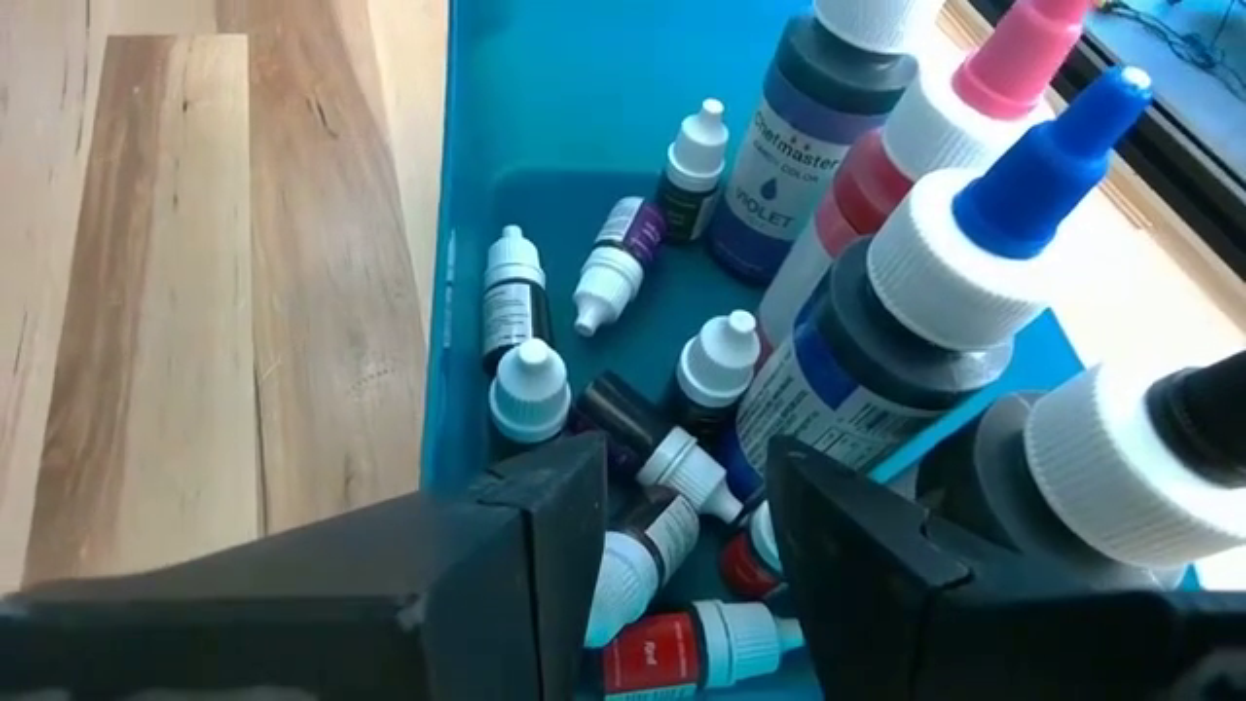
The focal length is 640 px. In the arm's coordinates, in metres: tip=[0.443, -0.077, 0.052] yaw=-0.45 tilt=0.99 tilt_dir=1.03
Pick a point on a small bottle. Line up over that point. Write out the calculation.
Small bottle: at (686, 195)
Going straight down, the gripper lands at: (664, 527)
Gap right in the picture ≈ 0.009 m
Gap up in the picture ≈ 0.103 m
Picture right, in the arm's axes = (cos(yaw), sin(yaw)) = (cos(-0.45), sin(-0.45)) = (0.900, -0.435)
Picture up, in the arm's axes = (-sin(yaw), cos(yaw)) = (0.435, 0.900)
Move = gap right × picture right + gap up × picture up = 0.009 × (0.900, -0.435) + 0.103 × (0.435, 0.900) = (0.053, 0.089) m
Goal = tip + move = (0.443, -0.077) + (0.053, 0.089) = (0.496, 0.012) m
Length of the move = √(0.053² + 0.089²) = 0.104 m
Lined up already (within 0.02 m)? 0.104 ≥ 0.02, so no
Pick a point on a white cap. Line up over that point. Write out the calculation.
White cap: at (1153, 515)
Going straight down, the gripper lands at: (664, 527)
Gap right in the picture ≈ 0.049 m
Gap up in the picture ≈ -0.021 m
Picture right, in the arm's axes = (cos(yaw), sin(yaw)) = (cos(-0.45), sin(-0.45)) = (0.900, -0.435)
Picture up, in the arm's axes = (-sin(yaw), cos(yaw)) = (0.435, 0.900)
Move = gap right × picture right + gap up × picture up = 0.049 × (0.900, -0.435) + (-0.021) × (0.435, 0.900) = (0.035, -0.040) m
Goal = tip + move = (0.443, -0.077) + (0.035, -0.040) = (0.478, -0.117) m
Length of the move = √(0.035² + (-0.040)²) = 0.053 m
Lined up already (within 0.02 m)? 0.053 ≥ 0.02, so no
